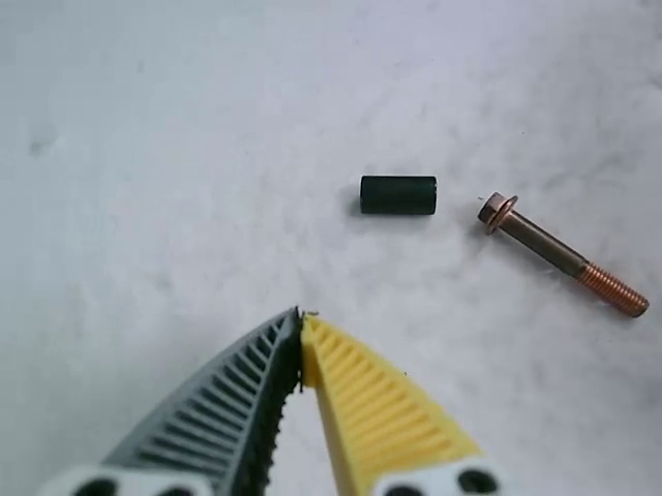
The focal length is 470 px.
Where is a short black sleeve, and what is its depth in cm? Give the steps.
Pixel: (398, 195)
Endpoints: (359, 194), (435, 196)
Span in the image = sqrt((435 - 359)**2 + (196 - 194)**2) = 76 px
Real span ~ 3.2 cm
Depth = focal length * real span / span in the image = 470 * 3.2 / 76 = 19.8 cm
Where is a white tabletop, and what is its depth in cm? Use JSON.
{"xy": [156, 155], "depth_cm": 23.4}
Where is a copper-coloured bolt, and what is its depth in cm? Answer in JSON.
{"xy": [559, 253], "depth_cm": 18.7}
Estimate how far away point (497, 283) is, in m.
0.192
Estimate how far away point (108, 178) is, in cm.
23.0
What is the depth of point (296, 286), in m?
0.198
